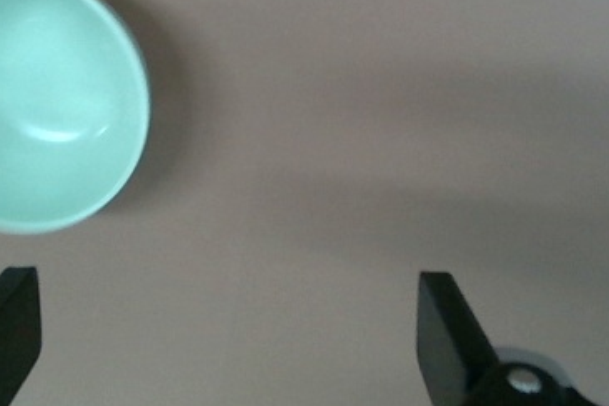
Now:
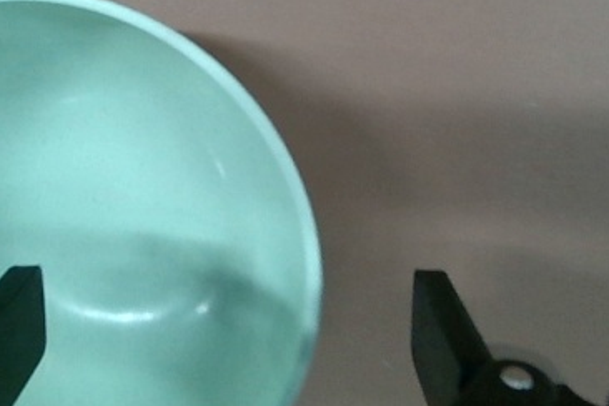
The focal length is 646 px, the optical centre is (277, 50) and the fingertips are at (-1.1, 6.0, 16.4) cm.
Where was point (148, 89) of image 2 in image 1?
[74, 16]
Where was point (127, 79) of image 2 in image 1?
[63, 9]
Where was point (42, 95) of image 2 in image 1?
[16, 17]
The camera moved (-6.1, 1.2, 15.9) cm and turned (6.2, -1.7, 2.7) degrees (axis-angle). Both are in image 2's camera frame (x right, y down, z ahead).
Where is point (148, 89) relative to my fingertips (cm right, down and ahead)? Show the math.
Same point in image 1: (74, 16)
Lens distortion: small
Corrected for the turn = (74, 16) rotated by (-6.2, 1.7, -2.7) degrees = (95, 95)
Disparity in x = 95 - 148 = -53 px
Pixels from centre = 95 - 277 = -182 px
Depth = (focal length × move right - pixels from centre × move ahead) / disparity = (646 × (-6.1) - (-182) × 15.9) / (-53) = (-3940.6 - (-2893.8)) / (-53) = -1046.8 / (-53) = 19.8 cm
Right of the camera = (x - centre x) × depth / focal length = (148 - 277) × 19.8 / 646 = -4.0 cm
Down from the camera = (y - centre y) × depth / focal length = (89 - 50) × 19.8 / 646 = 1.2 cm
From the fingertips = (right, down, depth) - fingertips = (-4.0, 1.2, 19.8) - (-1.1, 6.0, 16.4) = (-2.9, -4.8, 3.4) cm
Between the fingers? no
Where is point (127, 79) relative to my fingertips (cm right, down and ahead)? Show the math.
Same point in image 1: (63, 9)
Lens distortion: small
Corrected for the turn = (63, 9) rotated by (-6.2, 1.7, -2.7) degrees = (84, 89)
Disparity in x = 84 - 127 = -43 px
Pixels from centre = 84 - 277 = -193 px
Depth = (focal length × move right - pixels from centre × move ahead) / disparity = (646 × (-6.1) - (-193) × 15.9) / (-43) = (-3940.6 - (-3068.7)) / (-43) = -871.9 / (-43) = 20.3 cm
Right of the camera = (x - centre x) × depth / focal length = (127 - 277) × 20.3 / 646 = -4.7 cm
Down from the camera = (y - centre y) × depth / focal length = (79 - 50) × 20.3 / 646 = 0.9 cm
From the fingertips = (right, down, depth) - fingertips = (-4.7, 0.9, 20.3) - (-1.1, 6.0, 16.4) = (-3.6, -5.1, 3.9) cm
Between the fingers? no
